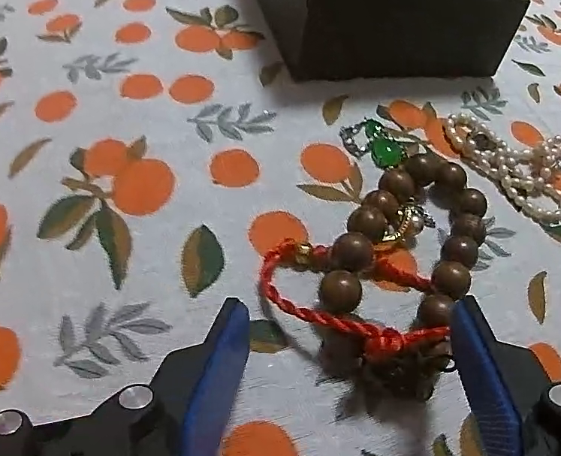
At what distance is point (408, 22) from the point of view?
0.198 metres

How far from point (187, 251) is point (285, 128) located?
7.3cm

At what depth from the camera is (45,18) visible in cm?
23.3

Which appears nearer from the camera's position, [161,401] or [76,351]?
[161,401]

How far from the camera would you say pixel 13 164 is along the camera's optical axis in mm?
167

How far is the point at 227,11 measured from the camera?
25.2 cm

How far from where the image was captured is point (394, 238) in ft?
0.533

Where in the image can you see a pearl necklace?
(526, 161)

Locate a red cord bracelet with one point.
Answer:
(323, 312)

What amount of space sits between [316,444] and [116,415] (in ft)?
0.221

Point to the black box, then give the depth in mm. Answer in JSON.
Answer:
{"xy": [390, 19], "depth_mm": 194}

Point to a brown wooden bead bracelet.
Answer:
(447,240)

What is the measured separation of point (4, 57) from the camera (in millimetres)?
208

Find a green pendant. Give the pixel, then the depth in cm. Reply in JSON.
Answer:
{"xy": [384, 152], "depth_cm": 19.1}

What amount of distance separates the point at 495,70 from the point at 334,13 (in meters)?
0.117

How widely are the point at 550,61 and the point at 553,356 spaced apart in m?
0.232

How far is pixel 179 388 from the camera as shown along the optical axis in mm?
86

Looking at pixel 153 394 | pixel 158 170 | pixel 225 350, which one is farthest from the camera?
pixel 158 170

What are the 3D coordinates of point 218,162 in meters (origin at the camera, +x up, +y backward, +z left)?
(0.025, -0.180, 0.025)

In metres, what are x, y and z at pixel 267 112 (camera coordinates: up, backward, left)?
(0.051, -0.201, 0.006)

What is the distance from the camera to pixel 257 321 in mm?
143

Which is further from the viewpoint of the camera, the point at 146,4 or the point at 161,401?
the point at 146,4
